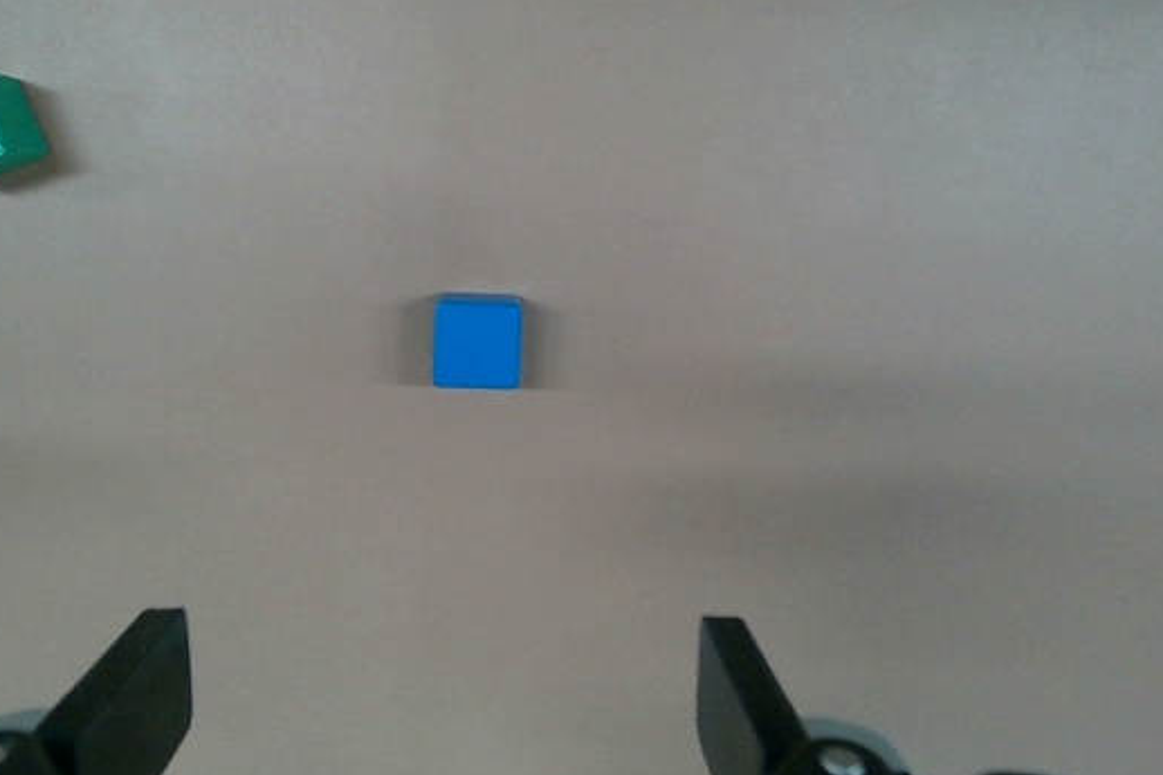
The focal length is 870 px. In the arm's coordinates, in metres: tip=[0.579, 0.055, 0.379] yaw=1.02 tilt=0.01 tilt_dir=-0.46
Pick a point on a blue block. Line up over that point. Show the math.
Blue block: at (477, 326)
Where the gripper would land: (485, 352)
Offset right in the picture ≈ -0.004 m
Offset up in the picture ≈ 0.015 m
Picture right, in the arm's axes = (cos(yaw), sin(yaw)) = (cos(1.02), sin(1.02)) = (0.523, 0.852)
Picture up, in the arm's axes = (-sin(yaw), cos(yaw)) = (-0.852, 0.523)
Move = offset right × picture right + offset up × picture up = -0.004 × (0.523, 0.852) + 0.015 × (-0.852, 0.523) = (-0.015, 0.004) m
New position = tip + move = (0.579, 0.055) + (-0.015, 0.004) = (0.564, 0.059) m
Length of the move = √((-0.015)² + 0.004²) = 0.016 m
Lined up before the move (within 0.02 m)? 0.016 < 0.02, so yes
